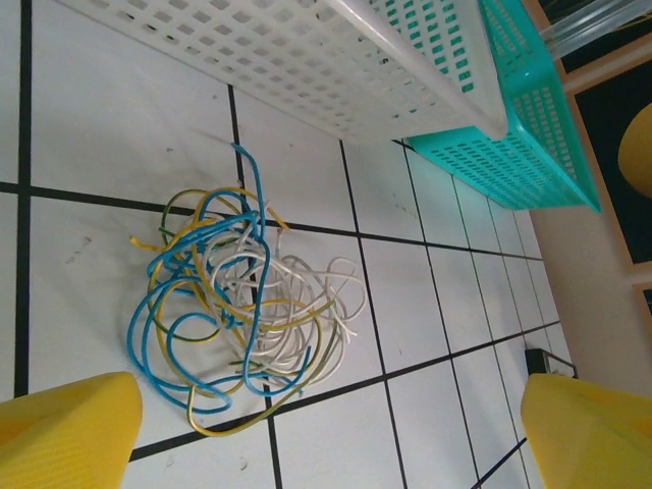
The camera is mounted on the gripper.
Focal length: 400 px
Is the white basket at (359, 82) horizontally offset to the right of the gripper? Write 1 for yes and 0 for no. 1
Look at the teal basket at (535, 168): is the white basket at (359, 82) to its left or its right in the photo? left
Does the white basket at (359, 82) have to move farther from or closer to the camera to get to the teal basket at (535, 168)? farther
